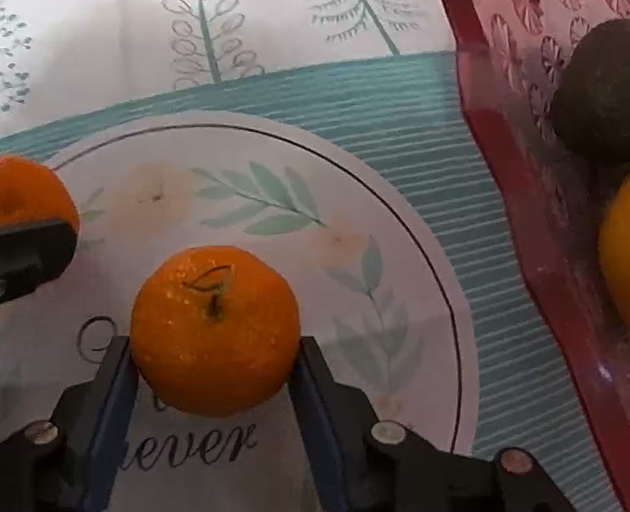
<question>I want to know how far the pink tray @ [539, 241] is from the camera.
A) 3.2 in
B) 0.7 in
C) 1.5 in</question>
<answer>A</answer>
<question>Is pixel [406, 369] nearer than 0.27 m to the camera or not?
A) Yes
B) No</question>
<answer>A</answer>
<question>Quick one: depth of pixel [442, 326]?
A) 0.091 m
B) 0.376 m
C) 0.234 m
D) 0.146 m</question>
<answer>D</answer>
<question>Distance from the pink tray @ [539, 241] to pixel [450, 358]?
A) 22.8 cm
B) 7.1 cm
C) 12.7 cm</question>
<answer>B</answer>
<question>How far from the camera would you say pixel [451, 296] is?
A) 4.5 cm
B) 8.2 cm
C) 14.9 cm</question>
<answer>C</answer>
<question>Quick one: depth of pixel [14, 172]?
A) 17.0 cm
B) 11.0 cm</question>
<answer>B</answer>
